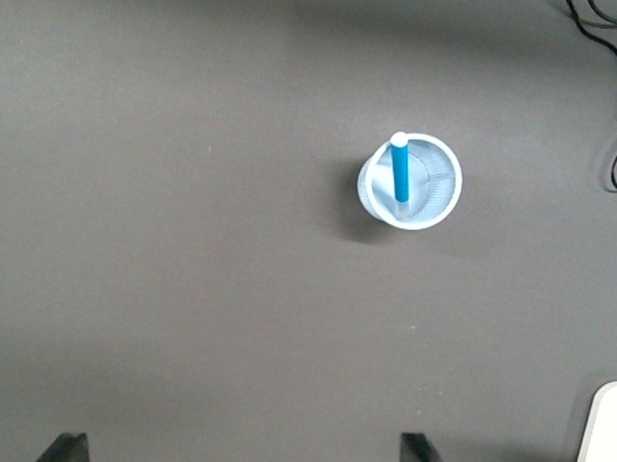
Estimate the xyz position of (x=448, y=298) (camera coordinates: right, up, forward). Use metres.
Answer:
(0.158, -0.078, 0.613)

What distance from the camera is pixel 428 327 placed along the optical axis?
0.613m

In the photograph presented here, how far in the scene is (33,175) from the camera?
1.906ft

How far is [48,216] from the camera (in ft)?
1.916

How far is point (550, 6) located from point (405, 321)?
0.378 meters

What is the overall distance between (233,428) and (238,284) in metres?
0.172

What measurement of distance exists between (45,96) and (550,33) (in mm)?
559

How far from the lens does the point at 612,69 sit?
0.611 m

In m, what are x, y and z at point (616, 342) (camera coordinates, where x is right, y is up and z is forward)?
(0.354, -0.129, 0.626)

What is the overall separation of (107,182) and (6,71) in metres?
0.166

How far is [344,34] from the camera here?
59.4cm

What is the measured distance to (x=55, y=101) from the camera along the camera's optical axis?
57.9 centimetres

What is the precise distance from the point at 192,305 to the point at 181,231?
0.281 feet

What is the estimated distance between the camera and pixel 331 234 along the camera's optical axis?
0.602m

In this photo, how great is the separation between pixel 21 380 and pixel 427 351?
0.478 metres

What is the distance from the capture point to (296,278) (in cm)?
60.2

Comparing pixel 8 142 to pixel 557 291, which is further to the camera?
pixel 557 291

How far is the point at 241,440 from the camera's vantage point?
0.607 m

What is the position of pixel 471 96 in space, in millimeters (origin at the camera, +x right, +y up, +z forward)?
(177, 147, 604)
